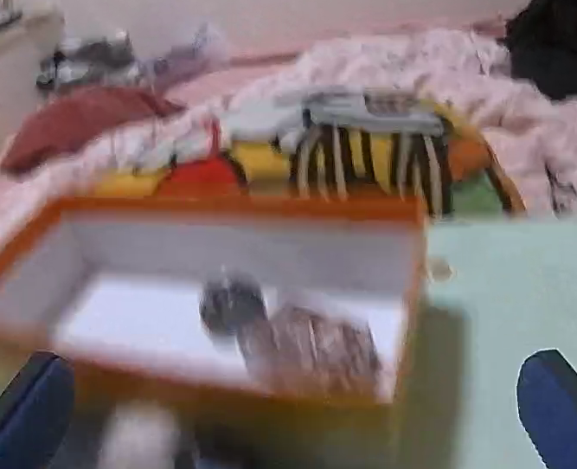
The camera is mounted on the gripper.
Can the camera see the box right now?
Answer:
yes
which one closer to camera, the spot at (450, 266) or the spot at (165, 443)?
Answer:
Of the spot at (450, 266) and the spot at (165, 443), the one in front from the camera's view is the spot at (165, 443).
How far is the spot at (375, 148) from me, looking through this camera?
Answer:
The z-distance from the camera to the spot at (375, 148) is 37.4cm.
